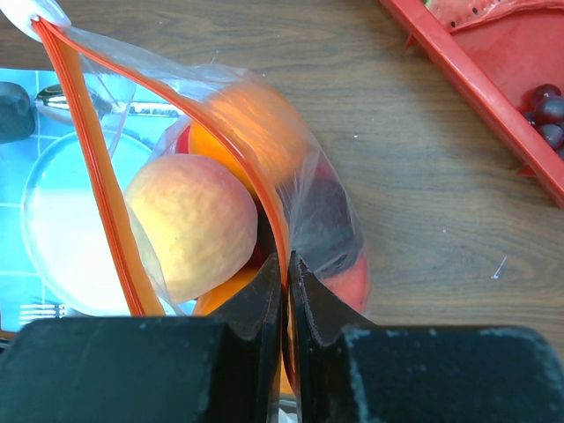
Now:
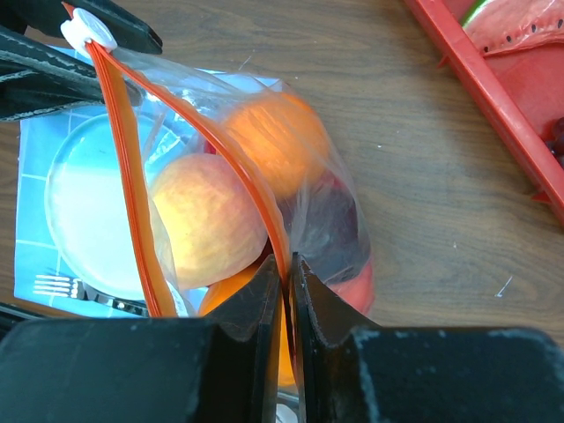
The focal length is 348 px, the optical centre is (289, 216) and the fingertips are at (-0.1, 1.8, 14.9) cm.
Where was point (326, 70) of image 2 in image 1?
[293, 64]
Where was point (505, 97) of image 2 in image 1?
[475, 70]
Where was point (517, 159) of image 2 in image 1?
[498, 135]
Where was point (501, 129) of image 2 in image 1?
[476, 105]
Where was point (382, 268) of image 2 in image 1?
[373, 261]
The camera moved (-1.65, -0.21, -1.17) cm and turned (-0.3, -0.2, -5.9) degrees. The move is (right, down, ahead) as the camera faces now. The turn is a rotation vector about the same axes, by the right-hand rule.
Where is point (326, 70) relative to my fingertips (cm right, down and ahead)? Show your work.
In image 1: (293, 64)
Lens distortion: small
With the camera's turn undone = (293, 64) rotated by (0.3, 0.2, 5.9) degrees = (310, 63)
Shift in x = 310 - 326 = -16 px
Pixels from centre = 310 - 289 = 21 px
Depth = (focal length * move right - pixels from centre * move ahead) / shift = (348 * (-1.65) - 21 * (-1.17)) / (-16) = (-574.2 - (-24.57)) / (-16) = -549.63 / (-16) = 34.4 cm
Right of the camera = (x - centre x) * depth / focal length = (326 - 289) * 34.4 / 348 = 3.7 cm
Down from the camera = (y - centre y) * depth / focal length = (70 - 216) * 34.4 / 348 = -14.4 cm
From the fingertips = (right, down, depth) - fingertips = (3.7, -14.4, 34.4) - (-0.1, 1.8, 14.9) = (3.8, -16.2, 19.5) cm
Would the fingertips close on that exact spot? no
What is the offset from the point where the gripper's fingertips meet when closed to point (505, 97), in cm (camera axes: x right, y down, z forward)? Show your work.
In image 1: (475, 70)
Lens distortion: small
With the camera's turn undone = (475, 70) rotated by (0.3, 0.2, 5.9) degrees = (491, 88)
Shift in x = 491 - 505 = -14 px
Pixels from centre = 491 - 289 = 202 px
Depth = (focal length * move right - pixels from centre * move ahead) / shift = (348 * (-1.65) - 202 * (-1.17)) / (-14) = (-574.2 - (-236.34)) / (-14) = -337.86 / (-14) = 24.1 cm
Right of the camera ≈ 15.2 cm
Down from the camera ≈ -8.4 cm
From the fingertips = (right, down, depth) - fingertips = (15.2, -8.4, 24.1) - (-0.1, 1.8, 14.9) = (15.3, -10.2, 9.2) cm
Would the fingertips close on that exact spot? no
